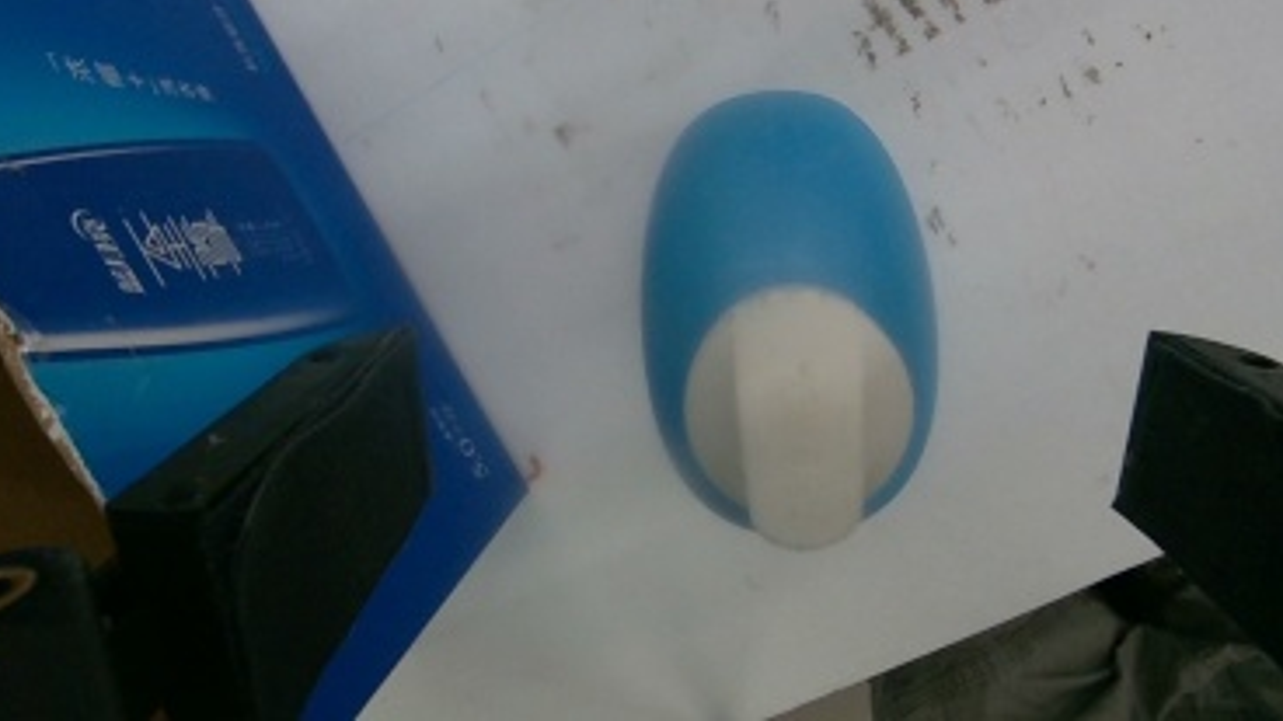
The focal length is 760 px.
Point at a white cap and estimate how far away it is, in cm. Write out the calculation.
Location: (800, 398)
Edge pixels: (715, 326), (878, 489)
Size in pixels = sqrt((878 - 715)^2 + (489 - 326)^2) = 231 px
True size ≈ 3.2 cm
Depth = focal length * true size / size in pixels = 760 * 3.2 / 231 = 10.5 cm
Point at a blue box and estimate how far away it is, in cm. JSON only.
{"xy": [172, 256], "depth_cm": 19.1}
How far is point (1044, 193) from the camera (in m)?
0.281
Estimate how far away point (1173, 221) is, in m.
0.279
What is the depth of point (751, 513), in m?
0.104
